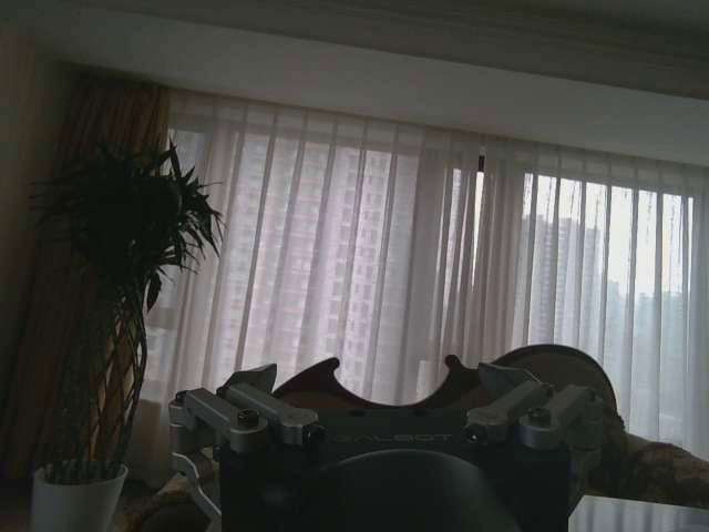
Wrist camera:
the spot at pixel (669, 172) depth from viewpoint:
2.89 meters.
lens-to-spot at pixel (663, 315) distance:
2.76 meters.
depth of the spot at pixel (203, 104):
2.69 meters.
